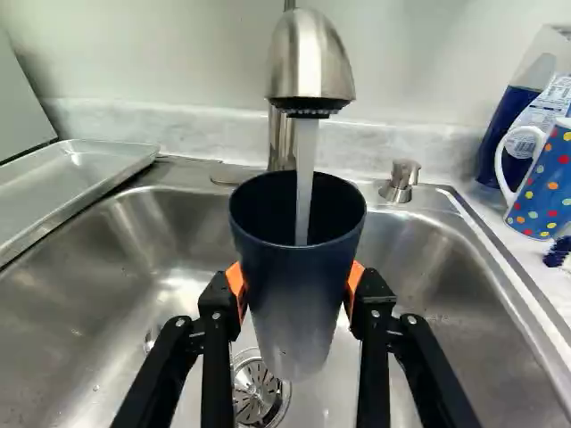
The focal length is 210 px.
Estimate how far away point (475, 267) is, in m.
0.261
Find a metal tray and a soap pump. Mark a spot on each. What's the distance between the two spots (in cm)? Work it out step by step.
Metal tray: pixel (76, 183), depth ≈ 35.1 cm
Soap pump: pixel (403, 177), depth ≈ 33.0 cm
Gap across the image ≈ 53.7 cm
Depth gap = 35.1 − 33.0 = 2.1 cm
Straight-line distance = √(gap across the image² + depth gap²) = √(53.7² + 2.1²) = 53.7 cm
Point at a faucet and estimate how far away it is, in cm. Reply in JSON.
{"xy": [310, 58], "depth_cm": 10.6}
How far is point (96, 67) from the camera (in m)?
0.391
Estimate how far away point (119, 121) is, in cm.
42.7
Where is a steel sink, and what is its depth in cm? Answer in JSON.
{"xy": [81, 294], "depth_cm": 29.0}
